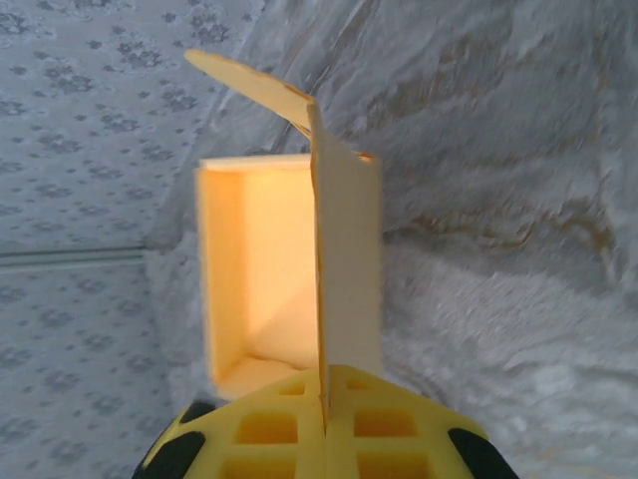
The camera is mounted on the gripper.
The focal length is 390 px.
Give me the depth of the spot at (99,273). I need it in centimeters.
78.9 centimeters
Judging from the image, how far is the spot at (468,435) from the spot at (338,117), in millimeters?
313 millimeters
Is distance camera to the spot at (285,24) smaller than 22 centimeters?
nope
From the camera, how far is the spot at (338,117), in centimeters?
34.2 centimeters
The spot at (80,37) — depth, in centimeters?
41.0 centimeters
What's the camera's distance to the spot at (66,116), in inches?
19.4 inches
